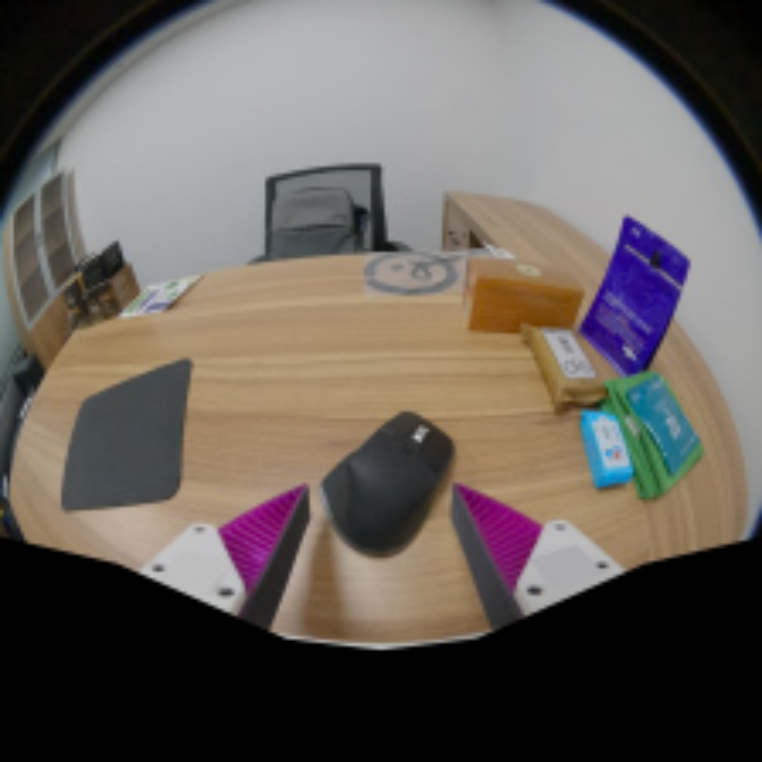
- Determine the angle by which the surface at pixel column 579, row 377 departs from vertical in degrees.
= 80
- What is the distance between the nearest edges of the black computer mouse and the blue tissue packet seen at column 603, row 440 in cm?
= 13.5
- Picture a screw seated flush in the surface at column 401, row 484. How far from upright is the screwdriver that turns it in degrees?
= 25
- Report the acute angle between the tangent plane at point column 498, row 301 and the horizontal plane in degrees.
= 88
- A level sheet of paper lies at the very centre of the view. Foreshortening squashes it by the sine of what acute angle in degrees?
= 46
